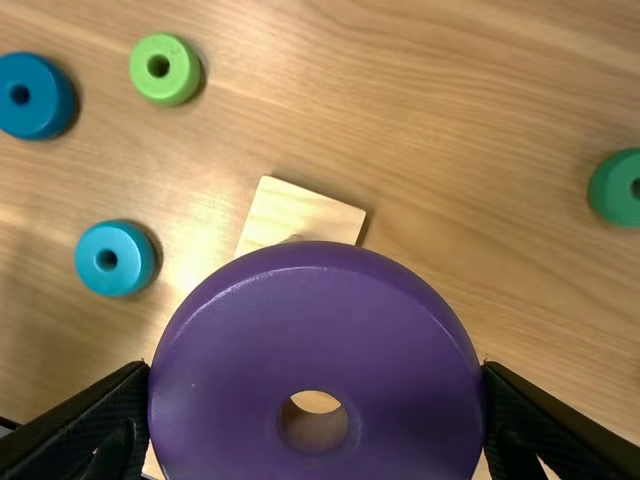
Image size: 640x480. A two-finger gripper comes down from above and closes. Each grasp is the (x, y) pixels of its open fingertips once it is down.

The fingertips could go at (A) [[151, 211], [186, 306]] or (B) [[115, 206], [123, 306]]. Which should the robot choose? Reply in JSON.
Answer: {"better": "B", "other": "misses"}

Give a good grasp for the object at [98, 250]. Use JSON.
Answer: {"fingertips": [[105, 208], [135, 304]]}

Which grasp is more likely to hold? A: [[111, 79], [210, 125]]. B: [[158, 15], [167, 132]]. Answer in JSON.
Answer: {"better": "B", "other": "slips"}

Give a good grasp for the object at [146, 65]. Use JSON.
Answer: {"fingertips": [[145, 112], [195, 34]]}

